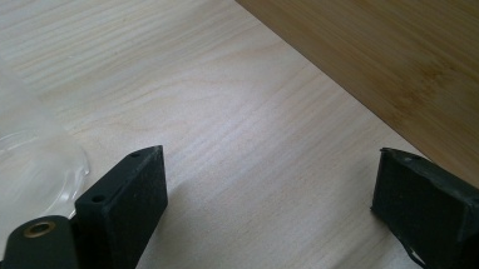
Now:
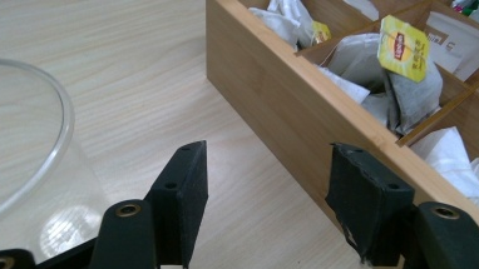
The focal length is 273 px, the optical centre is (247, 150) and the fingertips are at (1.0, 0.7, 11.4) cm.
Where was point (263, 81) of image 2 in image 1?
out of view
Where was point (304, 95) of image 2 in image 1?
out of view
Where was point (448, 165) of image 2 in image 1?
out of view
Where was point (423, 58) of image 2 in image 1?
out of view
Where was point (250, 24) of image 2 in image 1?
out of view
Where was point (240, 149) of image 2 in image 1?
[263, 61]
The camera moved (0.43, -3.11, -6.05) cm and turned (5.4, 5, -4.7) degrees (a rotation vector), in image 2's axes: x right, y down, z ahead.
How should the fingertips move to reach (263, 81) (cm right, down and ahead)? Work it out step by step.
Same point in image 1: out of view, so can't triangulate
Estimated depth ≈ 17.2 cm
Right of the camera = (x - centre x) * depth / focal length = (263 - 247) * 17.2 / 273 = 1.0 cm
Down from the camera = (y - centre y) * depth / focal length = (81 - 150) * 17.2 / 273 = -4.3 cm
From the fingertips = (right, down, depth) - fingertips = (1.0, -4.3, 17.2) - (1.0, 0.7, 11.4) = (0.0, -5.0, 5.8) cm
Between the fingers? no
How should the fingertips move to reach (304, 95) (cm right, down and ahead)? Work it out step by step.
Same point in image 1: out of view, so can't triangulate
Estimated depth ≈ 14.6 cm
Right of the camera = (x - centre x) * depth / focal length = (304 - 247) * 14.6 / 273 = 3.0 cm
Down from the camera = (y - centre y) * depth / focal length = (95 - 150) * 14.6 / 273 = -2.9 cm
From the fingertips = (right, down, depth) - fingertips = (3.0, -2.9, 14.6) - (1.0, 0.7, 11.4) = (2.0, -3.6, 3.2) cm
Between the fingers? no
